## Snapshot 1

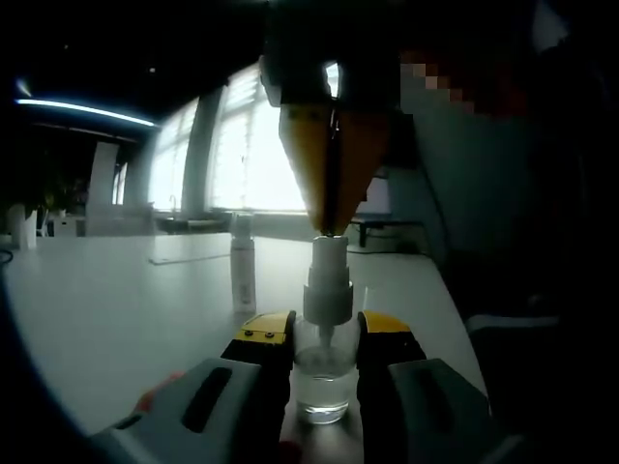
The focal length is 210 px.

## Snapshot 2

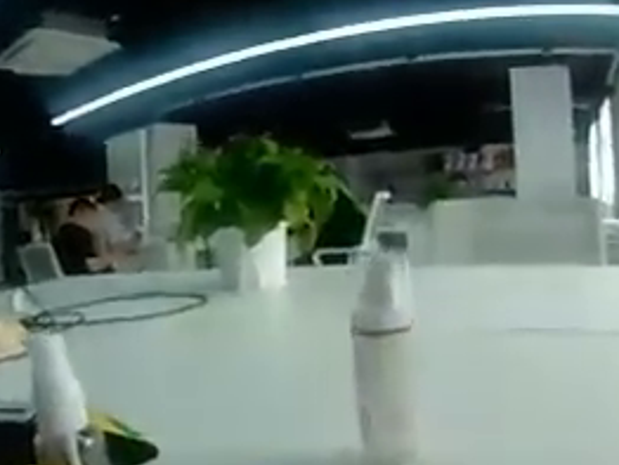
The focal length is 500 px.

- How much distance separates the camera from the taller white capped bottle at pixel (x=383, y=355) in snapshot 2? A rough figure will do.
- 0.25m.
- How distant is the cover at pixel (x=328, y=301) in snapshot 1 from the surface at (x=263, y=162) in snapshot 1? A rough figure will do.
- 1.87m.
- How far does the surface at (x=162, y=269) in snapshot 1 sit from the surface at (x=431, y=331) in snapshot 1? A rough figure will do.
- 0.48m.
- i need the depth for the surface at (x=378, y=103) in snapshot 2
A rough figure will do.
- 5.31m.
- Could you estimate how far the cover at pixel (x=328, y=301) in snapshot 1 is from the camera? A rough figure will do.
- 0.08m.
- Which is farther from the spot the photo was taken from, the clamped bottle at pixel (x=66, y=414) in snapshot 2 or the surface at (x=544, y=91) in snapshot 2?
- The surface at (x=544, y=91) in snapshot 2.
